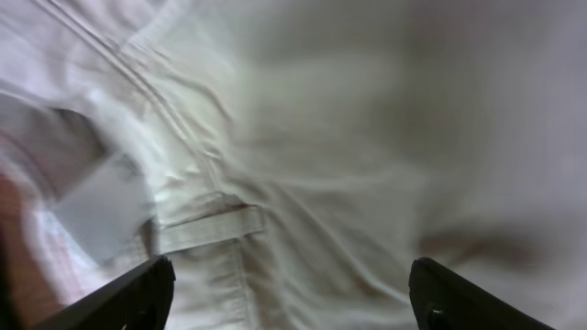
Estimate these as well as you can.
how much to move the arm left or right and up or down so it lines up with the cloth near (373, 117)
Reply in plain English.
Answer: Move 43 mm to the right and 29 mm up to align with the cloth near (373, 117).
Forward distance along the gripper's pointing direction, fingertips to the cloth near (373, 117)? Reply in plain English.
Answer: About 79 mm, forward only.
